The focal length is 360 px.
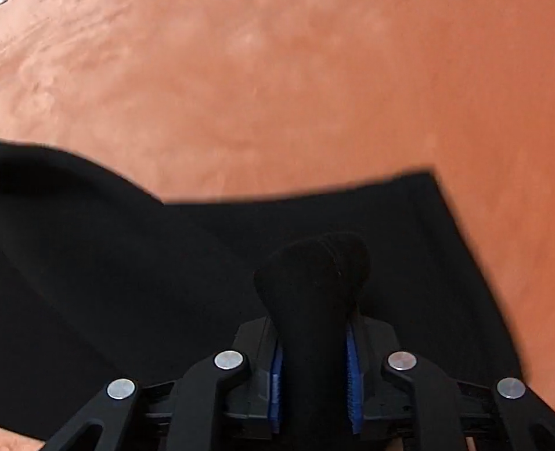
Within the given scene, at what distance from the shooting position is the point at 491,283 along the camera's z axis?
0.452 ft

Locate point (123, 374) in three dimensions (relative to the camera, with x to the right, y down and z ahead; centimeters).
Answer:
(-7.0, 6.7, 13.9)

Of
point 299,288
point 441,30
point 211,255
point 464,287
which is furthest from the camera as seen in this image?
point 441,30

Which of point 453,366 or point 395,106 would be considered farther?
point 395,106

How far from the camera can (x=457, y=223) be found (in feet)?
0.51

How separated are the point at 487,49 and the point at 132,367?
0.30m

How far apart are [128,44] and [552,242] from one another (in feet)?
1.26

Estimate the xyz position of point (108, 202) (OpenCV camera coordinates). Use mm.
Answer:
(-98, -12, 189)

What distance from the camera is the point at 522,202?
152mm

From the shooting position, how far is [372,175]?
0.585 feet

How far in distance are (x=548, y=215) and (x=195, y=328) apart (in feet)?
0.59

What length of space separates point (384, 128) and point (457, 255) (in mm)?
89

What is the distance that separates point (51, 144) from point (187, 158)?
150mm

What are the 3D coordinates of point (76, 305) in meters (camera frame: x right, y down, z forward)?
(-0.104, 0.042, 0.159)

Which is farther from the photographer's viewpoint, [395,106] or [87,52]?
[87,52]

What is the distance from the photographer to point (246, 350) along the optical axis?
0.09 meters

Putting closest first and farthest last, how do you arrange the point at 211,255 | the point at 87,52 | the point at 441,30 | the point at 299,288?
the point at 299,288, the point at 211,255, the point at 441,30, the point at 87,52

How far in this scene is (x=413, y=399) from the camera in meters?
0.06

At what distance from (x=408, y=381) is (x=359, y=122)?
161mm

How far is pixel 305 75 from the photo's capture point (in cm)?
22.5

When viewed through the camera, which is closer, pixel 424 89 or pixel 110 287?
pixel 110 287

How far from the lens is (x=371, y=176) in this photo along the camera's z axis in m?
0.18

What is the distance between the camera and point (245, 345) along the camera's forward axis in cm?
8.9
